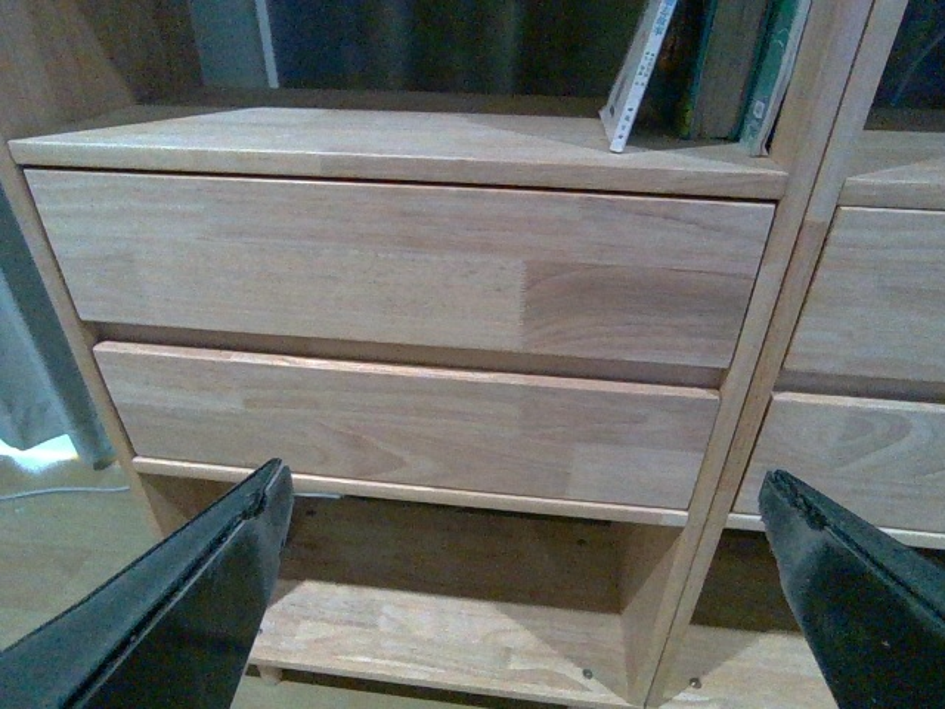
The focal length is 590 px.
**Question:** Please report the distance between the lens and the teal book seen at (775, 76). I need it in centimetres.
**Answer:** 39.3

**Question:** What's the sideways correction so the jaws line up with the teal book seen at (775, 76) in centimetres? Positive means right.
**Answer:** 19.6

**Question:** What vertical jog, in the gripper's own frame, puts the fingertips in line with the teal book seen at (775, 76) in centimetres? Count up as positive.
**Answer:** 4.0

